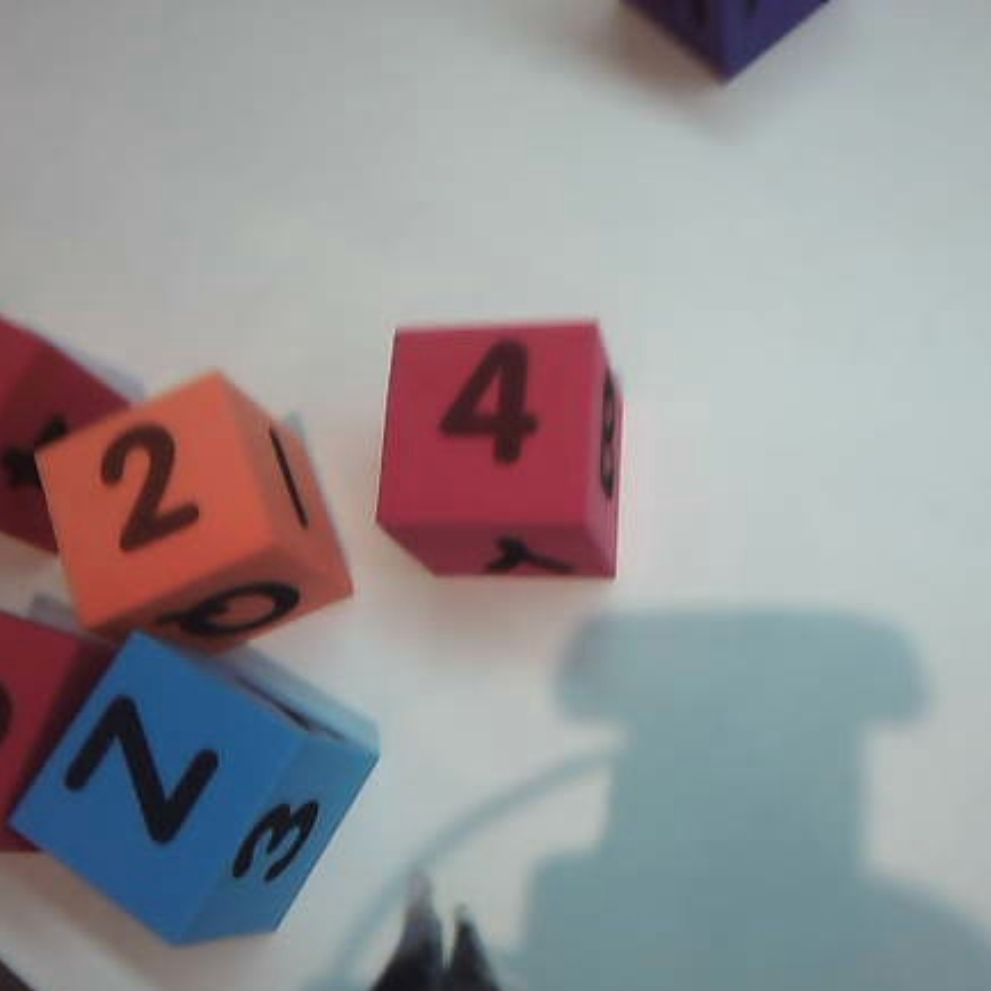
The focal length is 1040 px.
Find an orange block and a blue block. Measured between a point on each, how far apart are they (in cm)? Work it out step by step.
Orange block: pixel (195, 535), depth ≈ 24.1 cm
Blue block: pixel (199, 786), depth ≈ 22.2 cm
Offset in the image plane ≈ 5.4 cm
Depth offset = 24.1 − 22.2 = 1.9 cm
Straight-line distance = √(offset in the image plane² + depth offset²) = √(5.4² + 1.9²) = 5.7 cm
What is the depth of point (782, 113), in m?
0.304
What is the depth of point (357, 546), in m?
0.288
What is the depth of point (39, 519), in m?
0.293
